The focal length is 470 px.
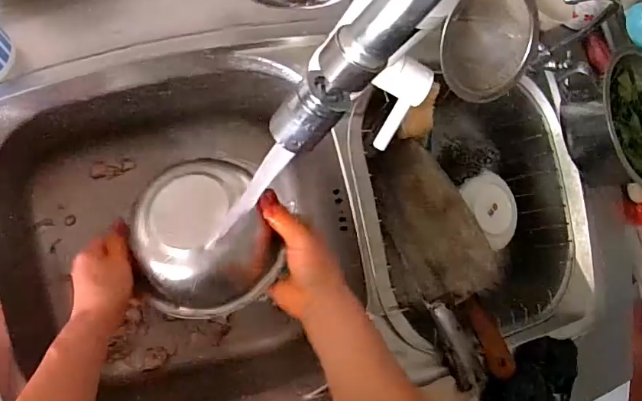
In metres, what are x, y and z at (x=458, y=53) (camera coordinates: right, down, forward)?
(0.108, -0.113, 0.336)

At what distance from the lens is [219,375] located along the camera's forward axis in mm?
541

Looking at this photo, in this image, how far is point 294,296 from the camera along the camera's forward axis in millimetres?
425

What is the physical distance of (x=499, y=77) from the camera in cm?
35.2

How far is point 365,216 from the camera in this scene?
47.8 cm

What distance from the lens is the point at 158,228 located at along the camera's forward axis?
0.420 metres

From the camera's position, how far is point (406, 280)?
51.5 cm

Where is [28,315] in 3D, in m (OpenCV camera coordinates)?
(-0.381, 0.142, 0.515)

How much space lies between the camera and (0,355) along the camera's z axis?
13.89 inches

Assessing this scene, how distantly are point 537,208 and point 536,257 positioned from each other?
0.065 meters

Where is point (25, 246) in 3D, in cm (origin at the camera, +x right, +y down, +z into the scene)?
(-37.5, 4.7, 51.4)

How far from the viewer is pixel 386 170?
55.0cm

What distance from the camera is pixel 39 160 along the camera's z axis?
1.723ft
